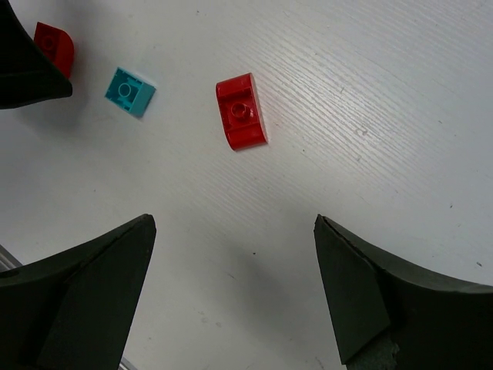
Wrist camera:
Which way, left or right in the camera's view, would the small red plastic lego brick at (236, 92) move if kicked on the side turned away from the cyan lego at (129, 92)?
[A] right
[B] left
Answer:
[B]
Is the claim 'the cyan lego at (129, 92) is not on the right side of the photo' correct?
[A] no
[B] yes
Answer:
[B]
